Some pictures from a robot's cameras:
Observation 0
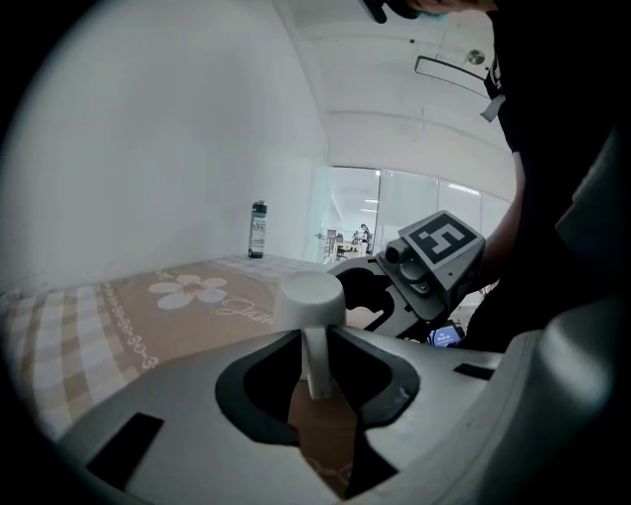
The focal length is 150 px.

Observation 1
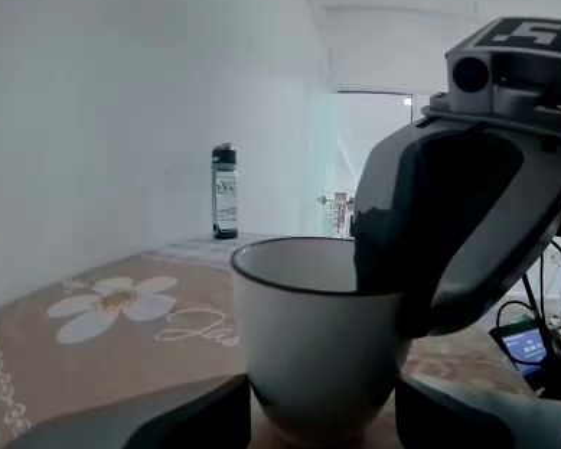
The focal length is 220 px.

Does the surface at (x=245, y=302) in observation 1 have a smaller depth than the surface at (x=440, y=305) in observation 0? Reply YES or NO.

YES

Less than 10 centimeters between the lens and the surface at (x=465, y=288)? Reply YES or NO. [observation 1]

YES

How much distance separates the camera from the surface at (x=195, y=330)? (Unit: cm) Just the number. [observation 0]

15.7

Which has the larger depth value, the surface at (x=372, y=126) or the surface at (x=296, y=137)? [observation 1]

surface at (x=372, y=126)

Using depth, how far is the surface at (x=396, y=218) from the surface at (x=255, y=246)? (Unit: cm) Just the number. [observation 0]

281.2

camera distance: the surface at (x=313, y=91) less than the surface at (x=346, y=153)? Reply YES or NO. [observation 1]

YES

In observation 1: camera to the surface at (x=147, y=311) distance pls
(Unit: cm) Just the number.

21.9

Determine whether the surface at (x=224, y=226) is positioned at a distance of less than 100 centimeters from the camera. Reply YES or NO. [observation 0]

YES

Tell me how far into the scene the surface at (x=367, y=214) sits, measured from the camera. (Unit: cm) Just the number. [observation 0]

289.8

